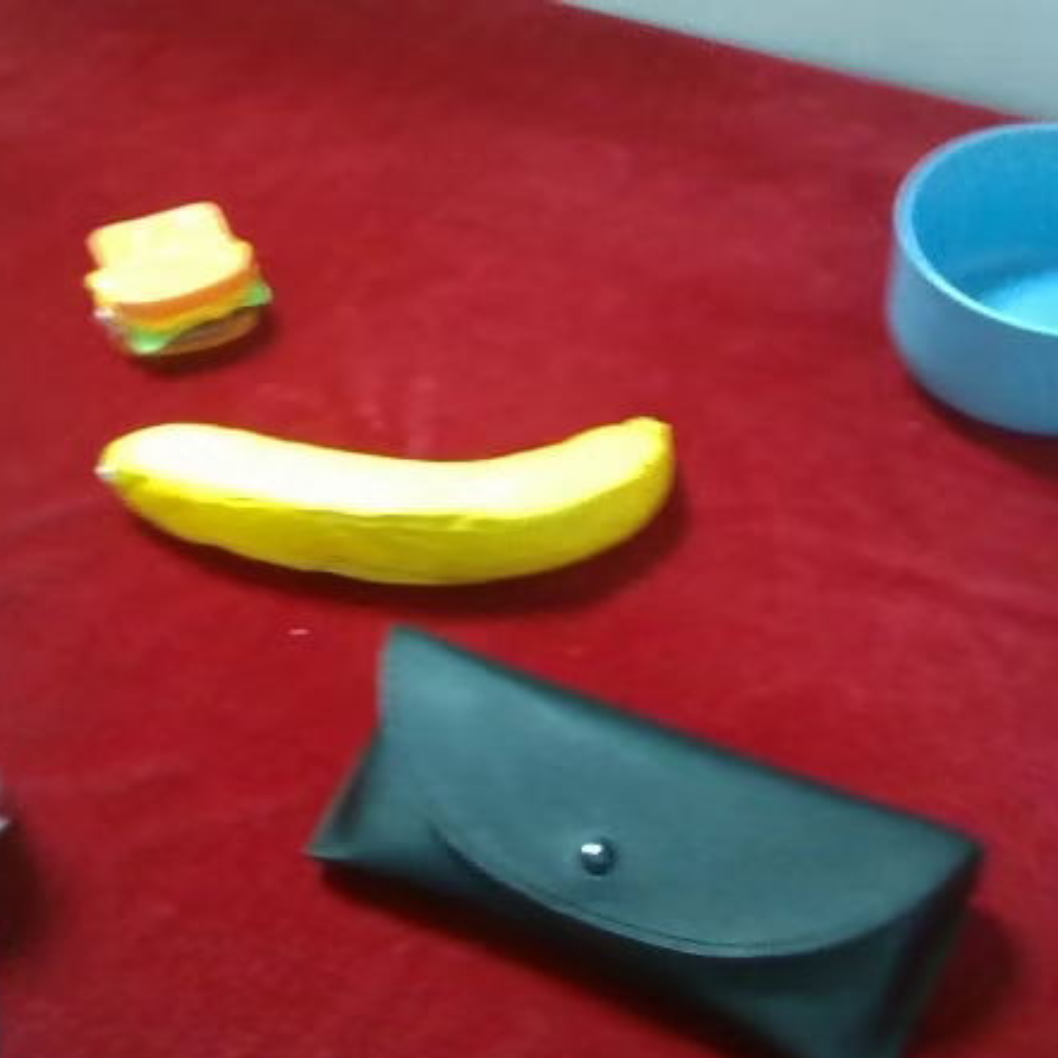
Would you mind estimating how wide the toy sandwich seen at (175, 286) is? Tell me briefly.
Close to 0.060m.
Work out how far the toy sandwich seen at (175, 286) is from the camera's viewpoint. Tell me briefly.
Maybe 0.526m.
